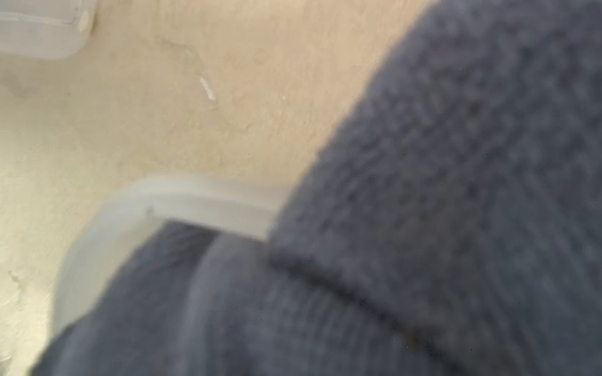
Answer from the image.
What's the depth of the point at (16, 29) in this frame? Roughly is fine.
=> 21cm
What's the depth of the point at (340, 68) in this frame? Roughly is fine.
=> 13cm
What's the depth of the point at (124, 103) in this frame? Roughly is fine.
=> 18cm
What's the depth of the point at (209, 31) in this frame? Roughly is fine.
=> 16cm
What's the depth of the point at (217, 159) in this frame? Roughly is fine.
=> 16cm
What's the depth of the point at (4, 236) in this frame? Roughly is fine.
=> 22cm
